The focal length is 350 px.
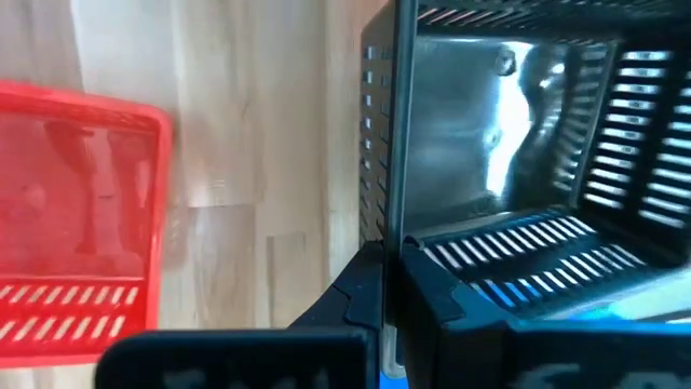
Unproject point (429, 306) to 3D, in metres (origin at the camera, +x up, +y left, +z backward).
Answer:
(-0.021, -0.015, -0.067)

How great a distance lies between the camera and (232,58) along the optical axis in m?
0.191

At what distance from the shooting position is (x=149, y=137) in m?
0.186

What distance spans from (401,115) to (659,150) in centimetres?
19.0

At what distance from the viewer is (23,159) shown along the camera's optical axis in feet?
0.563

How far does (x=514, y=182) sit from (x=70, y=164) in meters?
0.252

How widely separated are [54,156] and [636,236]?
12.61 inches

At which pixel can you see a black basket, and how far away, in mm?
(518,141), 215 mm

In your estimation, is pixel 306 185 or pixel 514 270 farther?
pixel 306 185

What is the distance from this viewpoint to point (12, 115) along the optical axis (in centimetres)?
16.6

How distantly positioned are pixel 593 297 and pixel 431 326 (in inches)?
5.52

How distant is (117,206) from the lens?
0.189 metres

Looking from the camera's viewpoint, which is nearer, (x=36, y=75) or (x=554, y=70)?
(x=36, y=75)

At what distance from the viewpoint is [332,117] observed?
0.216m

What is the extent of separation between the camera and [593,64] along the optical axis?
211 millimetres

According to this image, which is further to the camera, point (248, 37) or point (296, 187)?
point (296, 187)

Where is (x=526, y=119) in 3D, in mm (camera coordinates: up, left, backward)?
(47, -106, -212)

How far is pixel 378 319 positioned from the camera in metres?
0.062
